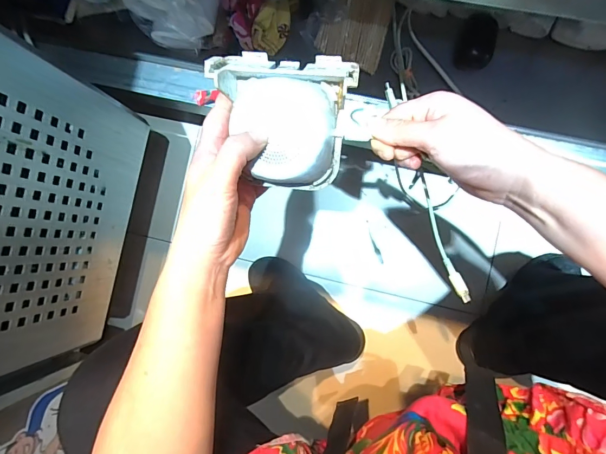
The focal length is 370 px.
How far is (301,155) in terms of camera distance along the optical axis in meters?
0.266

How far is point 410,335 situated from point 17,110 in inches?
26.13

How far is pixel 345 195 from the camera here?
71.2cm

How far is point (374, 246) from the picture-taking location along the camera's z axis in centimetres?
70.8

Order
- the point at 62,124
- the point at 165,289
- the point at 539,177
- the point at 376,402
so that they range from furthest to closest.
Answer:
the point at 376,402 → the point at 62,124 → the point at 165,289 → the point at 539,177

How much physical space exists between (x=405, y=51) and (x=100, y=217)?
46.6 cm

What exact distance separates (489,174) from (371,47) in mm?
317

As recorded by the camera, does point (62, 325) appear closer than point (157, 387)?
No

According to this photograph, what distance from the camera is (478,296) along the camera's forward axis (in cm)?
67.5

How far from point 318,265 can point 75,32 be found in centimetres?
55.6

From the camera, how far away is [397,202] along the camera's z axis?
693 mm

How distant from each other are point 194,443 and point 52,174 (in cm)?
32.4

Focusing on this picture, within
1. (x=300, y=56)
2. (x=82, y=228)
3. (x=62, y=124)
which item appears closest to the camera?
(x=62, y=124)

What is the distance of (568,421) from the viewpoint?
0.332 metres

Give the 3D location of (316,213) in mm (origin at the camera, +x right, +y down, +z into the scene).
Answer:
(26, -27, 715)

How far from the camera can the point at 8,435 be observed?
0.414 m

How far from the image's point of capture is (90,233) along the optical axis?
0.487m

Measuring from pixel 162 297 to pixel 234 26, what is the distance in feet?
1.237

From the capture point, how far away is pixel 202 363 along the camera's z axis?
28.1 cm

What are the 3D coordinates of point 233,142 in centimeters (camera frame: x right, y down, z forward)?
(-4.7, -5.7, 24.8)

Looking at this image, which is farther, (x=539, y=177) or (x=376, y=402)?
(x=376, y=402)

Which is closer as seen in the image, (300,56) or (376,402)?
(300,56)

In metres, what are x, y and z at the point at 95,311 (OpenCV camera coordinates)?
(-0.301, 0.123, 0.532)
